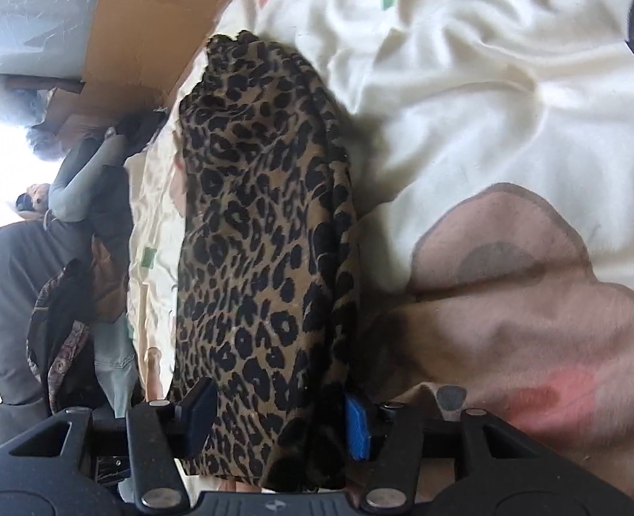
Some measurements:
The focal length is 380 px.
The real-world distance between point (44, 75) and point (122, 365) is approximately 72.8 centimetres.
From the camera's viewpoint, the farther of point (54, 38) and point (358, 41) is point (54, 38).
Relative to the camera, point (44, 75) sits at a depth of 68.1 centimetres.
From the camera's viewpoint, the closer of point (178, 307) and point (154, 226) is point (178, 307).
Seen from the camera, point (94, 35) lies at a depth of 57.5 centimetres.
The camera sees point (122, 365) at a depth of 65.9 centimetres.
